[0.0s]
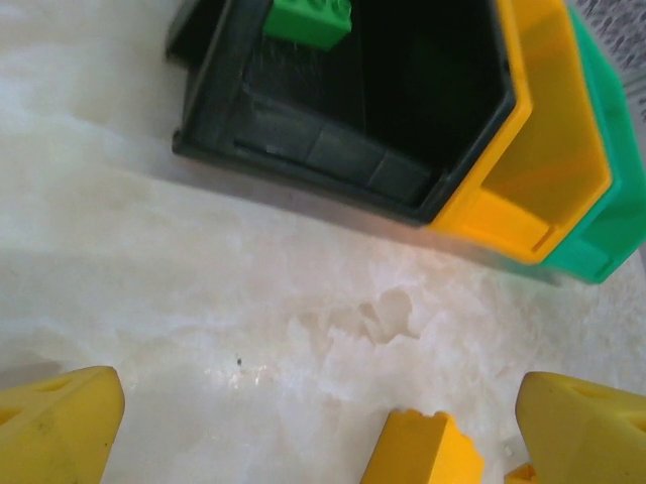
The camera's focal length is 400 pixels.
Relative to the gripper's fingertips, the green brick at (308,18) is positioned 6 millimeters left, 86 millimeters up and 142 millimeters forward.
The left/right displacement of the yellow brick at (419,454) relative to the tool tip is 40 millimeters right.
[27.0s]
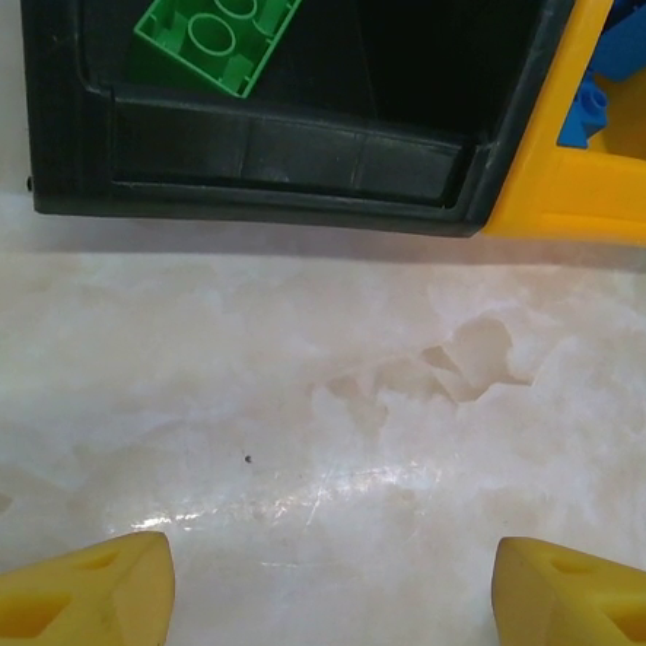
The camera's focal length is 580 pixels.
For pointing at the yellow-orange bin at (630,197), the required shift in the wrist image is up.
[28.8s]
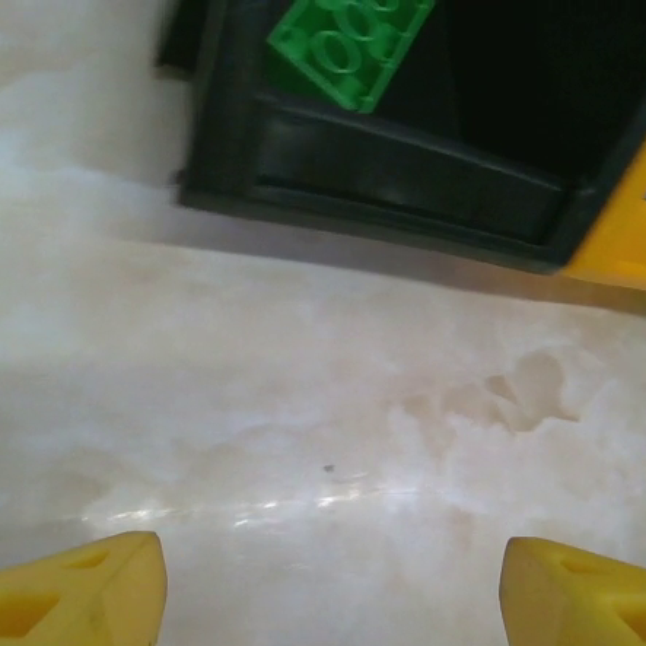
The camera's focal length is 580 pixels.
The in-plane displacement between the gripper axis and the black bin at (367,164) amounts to 8 millimeters right and 53 millimeters up.
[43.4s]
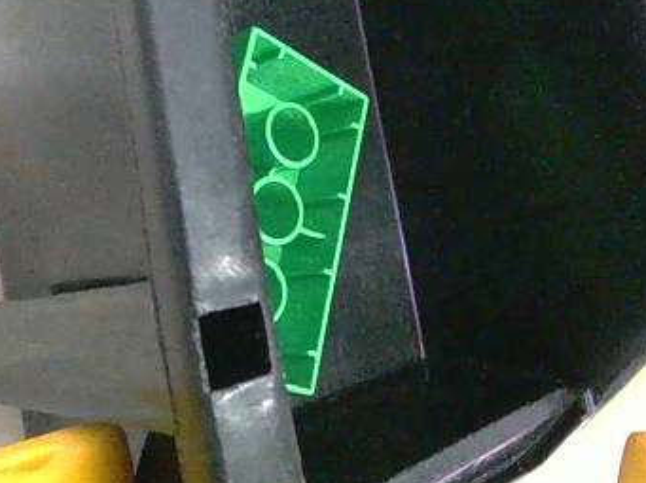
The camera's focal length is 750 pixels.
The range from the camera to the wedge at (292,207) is 149 millimeters.
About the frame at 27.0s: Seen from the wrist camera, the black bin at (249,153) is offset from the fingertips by 20 millimeters left.
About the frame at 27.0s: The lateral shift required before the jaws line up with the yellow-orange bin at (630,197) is 100 millimeters right.
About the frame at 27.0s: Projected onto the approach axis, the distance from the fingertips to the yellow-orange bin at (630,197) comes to 127 millimeters.
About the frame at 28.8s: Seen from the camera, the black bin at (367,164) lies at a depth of 136 millimeters.
